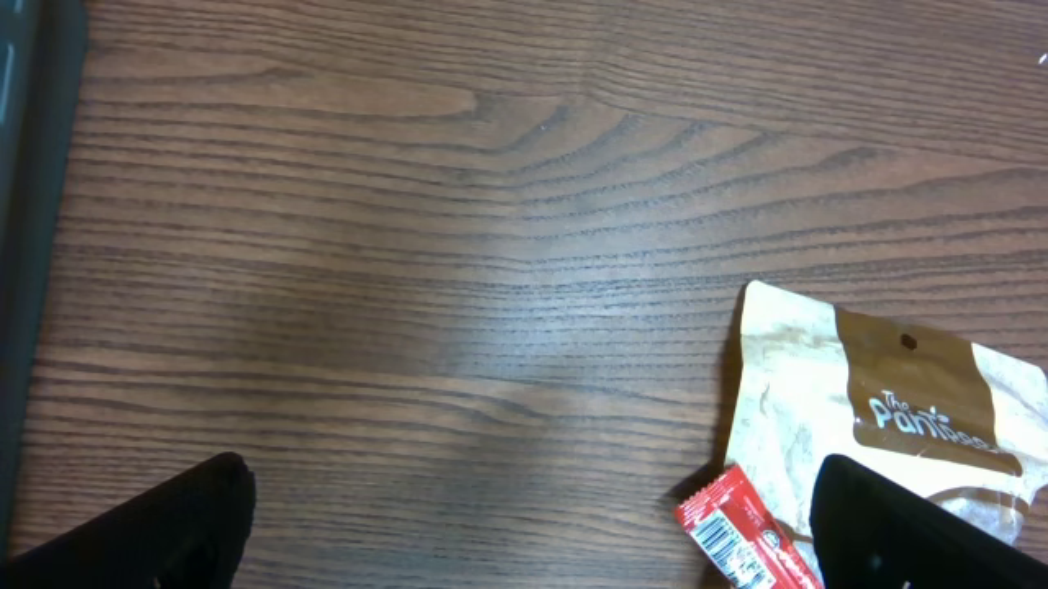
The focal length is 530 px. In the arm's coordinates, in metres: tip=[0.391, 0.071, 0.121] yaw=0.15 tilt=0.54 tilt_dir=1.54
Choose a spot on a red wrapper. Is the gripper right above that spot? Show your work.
Red wrapper: at (726, 517)
Where the gripper would land: (491, 400)
Offset right in the picture ≈ 0.094 m
Offset up in the picture ≈ -0.047 m
Picture right, in the arm's axes = (cos(yaw), sin(yaw)) = (cos(0.15), sin(0.15)) = (0.989, 0.149)
Picture up, in the arm's axes = (-sin(yaw), cos(yaw)) = (-0.149, 0.989)
Move = offset right × picture right + offset up × picture up = 0.094 × (0.989, 0.149) + (-0.047) × (-0.149, 0.989) = (0.100, -0.032) m
New position = tip + move = (0.391, 0.071) + (0.100, -0.032) = (0.491, 0.039) m
Distance to move = √(0.100² + (-0.032)²) = 0.105 m
Lined up (within 0.02 m)? 0.105 ≥ 0.02, so no
